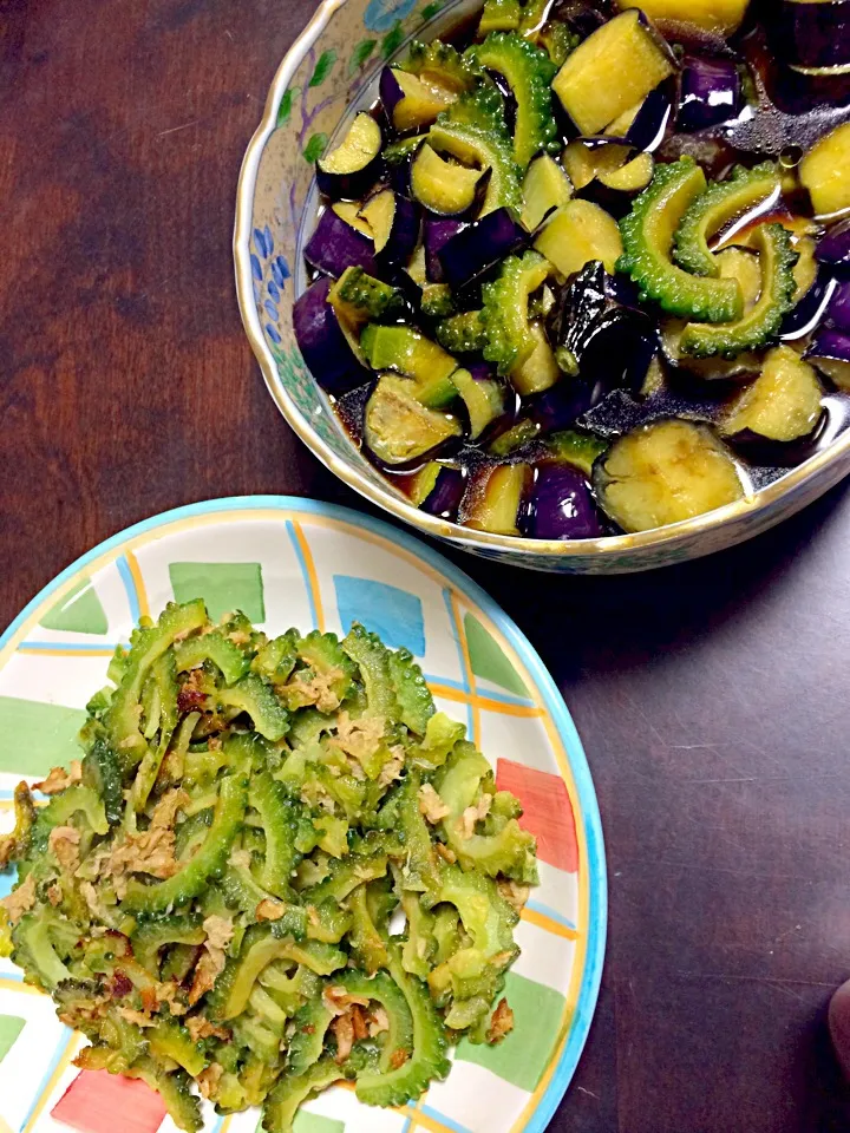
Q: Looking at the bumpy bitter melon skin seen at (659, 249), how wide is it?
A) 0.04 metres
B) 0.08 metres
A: A)
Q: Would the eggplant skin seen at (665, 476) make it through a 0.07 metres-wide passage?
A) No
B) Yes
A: B)
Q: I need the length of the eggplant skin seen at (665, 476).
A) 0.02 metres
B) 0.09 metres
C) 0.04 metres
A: C)
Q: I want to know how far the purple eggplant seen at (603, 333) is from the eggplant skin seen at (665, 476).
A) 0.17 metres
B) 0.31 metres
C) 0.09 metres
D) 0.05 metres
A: D)
